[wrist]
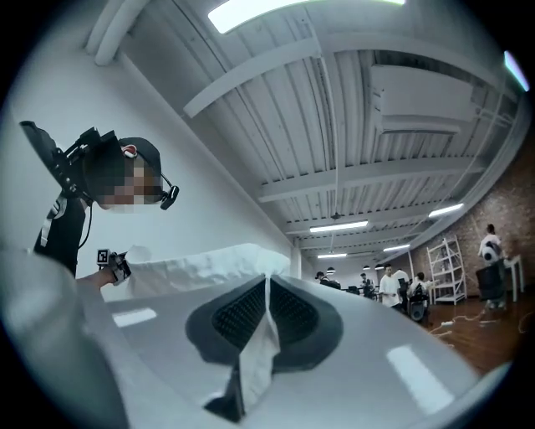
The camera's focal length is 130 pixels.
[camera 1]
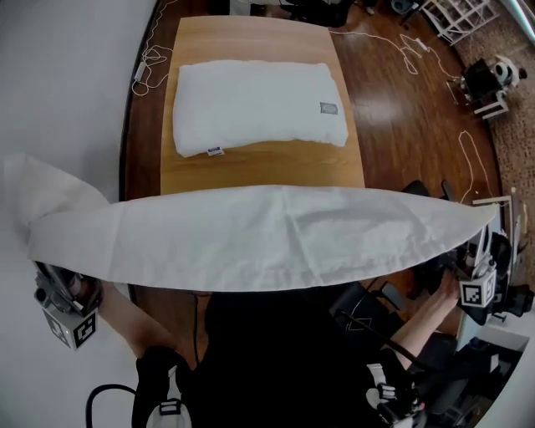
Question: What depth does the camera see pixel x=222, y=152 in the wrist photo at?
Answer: about 5.1 feet

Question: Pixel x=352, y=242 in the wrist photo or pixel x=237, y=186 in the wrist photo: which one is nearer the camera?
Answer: pixel x=237, y=186 in the wrist photo

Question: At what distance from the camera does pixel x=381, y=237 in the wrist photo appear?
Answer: about 12.0 feet

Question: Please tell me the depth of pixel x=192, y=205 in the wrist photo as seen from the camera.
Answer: about 4.1 feet

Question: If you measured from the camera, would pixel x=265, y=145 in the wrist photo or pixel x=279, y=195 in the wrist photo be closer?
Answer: pixel x=265, y=145 in the wrist photo

